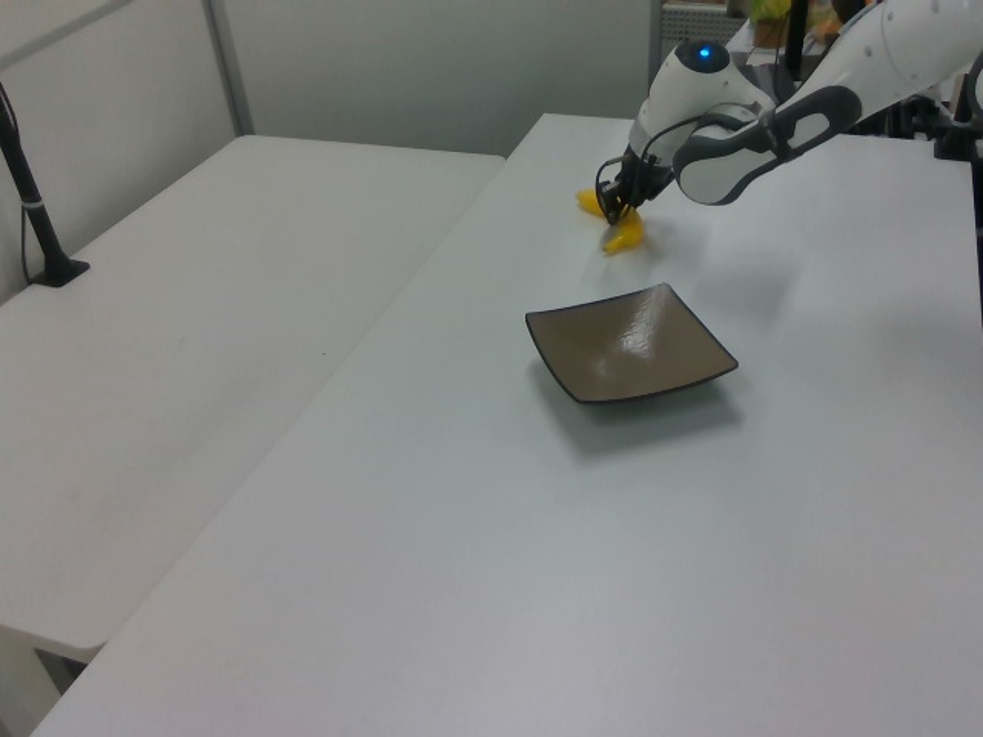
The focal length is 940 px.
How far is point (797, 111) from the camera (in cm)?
110.4
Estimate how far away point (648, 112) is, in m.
1.304
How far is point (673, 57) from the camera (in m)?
1.230
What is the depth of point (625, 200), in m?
1.461
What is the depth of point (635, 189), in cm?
143.7
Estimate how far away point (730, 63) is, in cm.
122.5
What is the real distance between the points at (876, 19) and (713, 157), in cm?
24.0
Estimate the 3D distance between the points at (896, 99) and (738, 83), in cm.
21.7
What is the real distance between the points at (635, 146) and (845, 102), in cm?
34.4
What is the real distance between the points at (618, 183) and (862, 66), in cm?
43.9
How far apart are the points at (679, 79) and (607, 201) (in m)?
0.264
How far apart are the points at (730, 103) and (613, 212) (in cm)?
30.7
